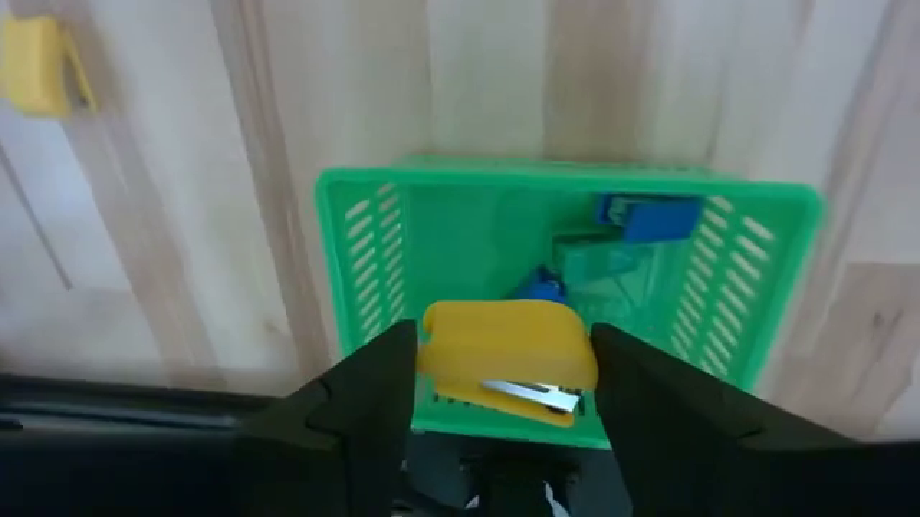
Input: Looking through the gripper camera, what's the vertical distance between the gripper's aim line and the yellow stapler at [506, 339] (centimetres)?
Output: 0.9 centimetres up.
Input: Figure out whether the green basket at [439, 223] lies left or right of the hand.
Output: Left.
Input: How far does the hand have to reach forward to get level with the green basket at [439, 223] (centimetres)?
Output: 10.5 centimetres.
